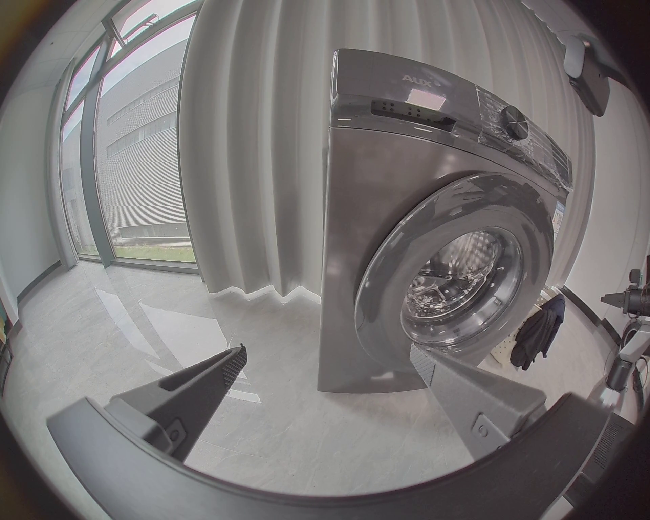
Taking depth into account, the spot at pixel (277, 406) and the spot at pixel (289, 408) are 1.7 in apart.
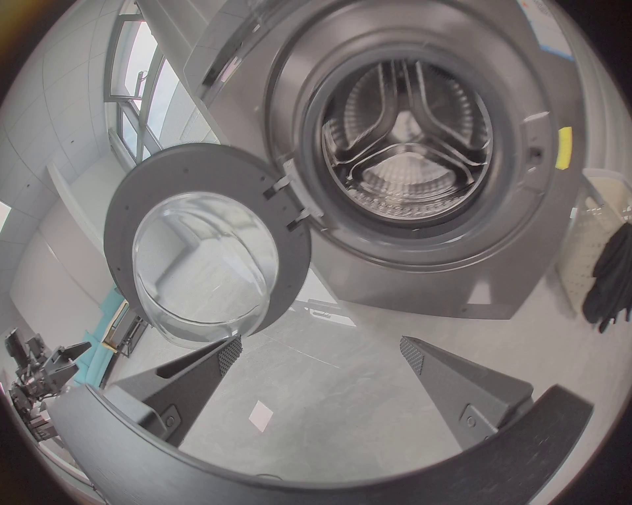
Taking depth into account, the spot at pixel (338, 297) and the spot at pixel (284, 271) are 13.0 in apart.
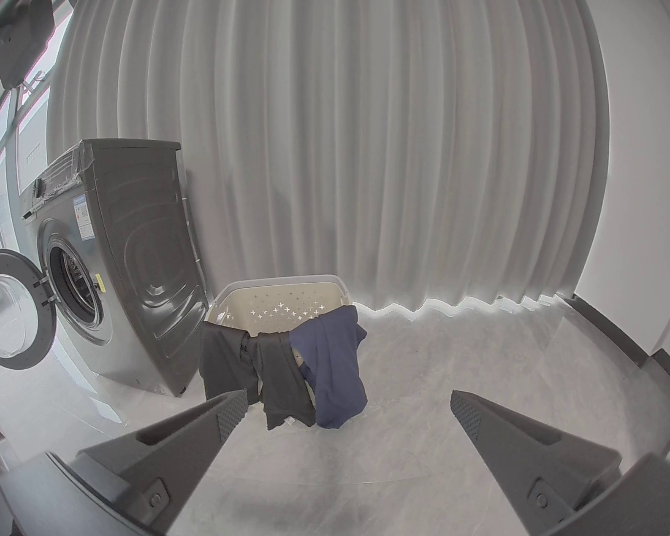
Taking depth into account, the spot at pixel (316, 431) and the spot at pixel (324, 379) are 9.3 in apart.
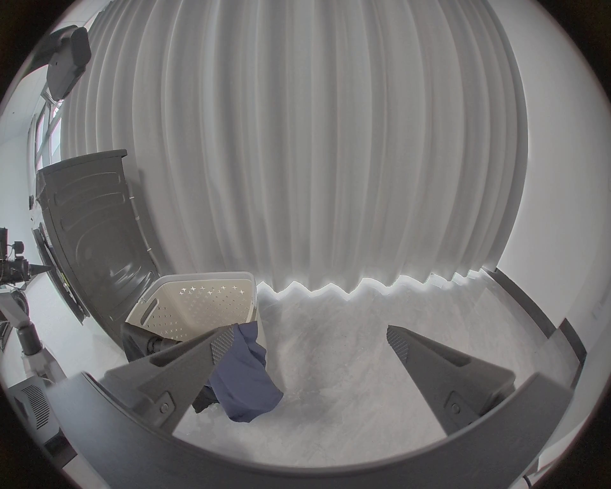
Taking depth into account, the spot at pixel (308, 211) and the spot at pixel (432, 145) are 26.1 in apart.
